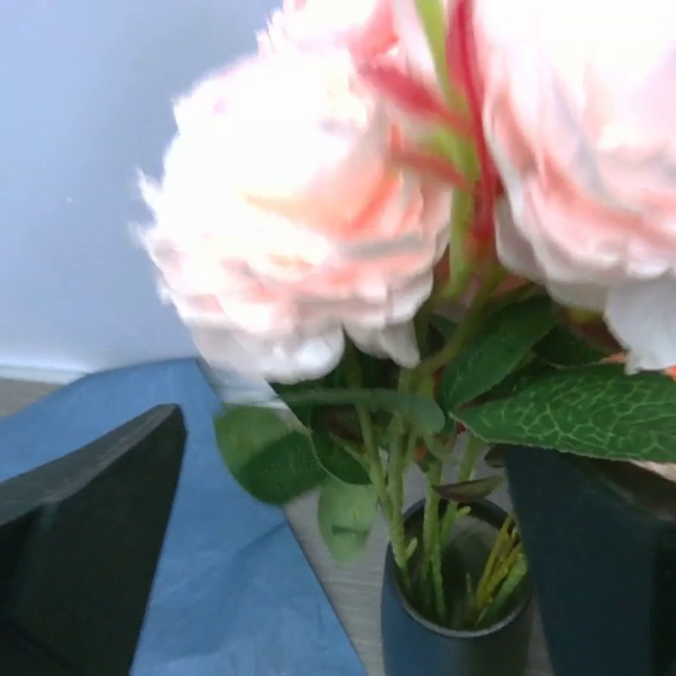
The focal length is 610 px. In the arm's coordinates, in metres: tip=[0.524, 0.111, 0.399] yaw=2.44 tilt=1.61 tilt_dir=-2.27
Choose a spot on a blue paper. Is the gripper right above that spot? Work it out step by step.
Blue paper: pixel (241, 620)
Spot straight below the gripper: (339, 419)
Offset right in the picture ~ -0.124 m
Offset up in the picture ~ 0.074 m, after correcting for the viewing angle (in raw pixels, the point is below the landing spot)
Picture right, in the arm's axes = (cos(yaw), sin(yaw)) = (cos(2.44), sin(2.44)) = (-0.764, 0.645)
Picture up, in the arm's axes = (-sin(yaw), cos(yaw)) = (-0.645, -0.764)
Move = offset right * picture right + offset up * picture up = -0.124 * (-0.764, 0.645) + 0.074 * (-0.645, -0.764) = (0.047, -0.137) m
Target = tip + move = (0.524, 0.111) + (0.047, -0.137) = (0.571, -0.026) m
Length of the move = sqrt(0.047**2 + (-0.137)**2) = 0.145 m
Lined up (within 0.02 m)? 0.145 >= 0.02, so no
